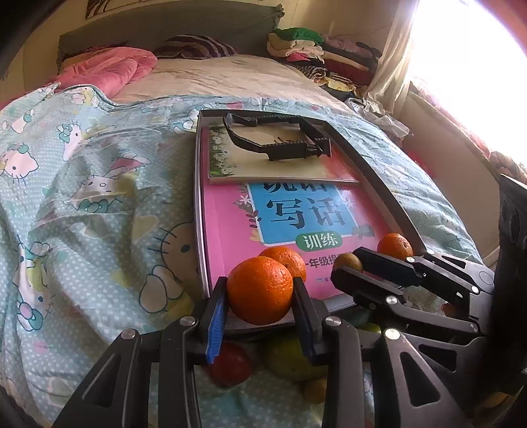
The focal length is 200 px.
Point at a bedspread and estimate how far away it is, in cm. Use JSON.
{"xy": [96, 177], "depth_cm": 18.0}
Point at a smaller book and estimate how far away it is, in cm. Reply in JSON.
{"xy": [231, 162], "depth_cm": 22.3}
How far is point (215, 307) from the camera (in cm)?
9.0
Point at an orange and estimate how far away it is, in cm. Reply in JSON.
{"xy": [260, 282], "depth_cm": 10.0}
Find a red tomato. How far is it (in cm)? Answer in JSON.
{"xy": [231, 367], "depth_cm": 10.4}
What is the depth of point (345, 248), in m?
0.19
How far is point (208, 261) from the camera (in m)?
0.16
